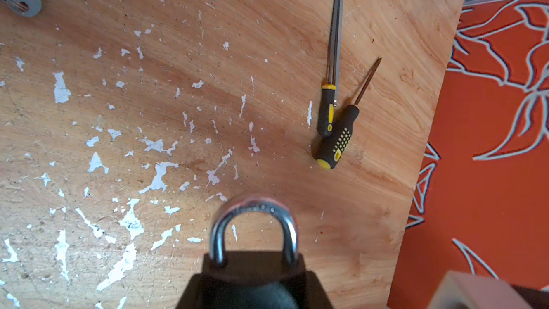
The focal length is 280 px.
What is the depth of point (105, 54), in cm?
20.3
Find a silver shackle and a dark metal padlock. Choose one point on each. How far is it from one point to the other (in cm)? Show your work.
Silver shackle: at (242, 204), depth: about 8.4 cm
Dark metal padlock: at (253, 295), depth: about 8.2 cm
Gap in the image plane: about 2.5 cm
Depth gap = 8.4 - 8.2 = 0.2 cm
Distance = sqrt(gap in the image plane^2 + depth gap^2) = sqrt(2.5^2 + 0.2^2) = 2.5 cm
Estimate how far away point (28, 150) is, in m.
0.183
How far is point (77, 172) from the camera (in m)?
0.202
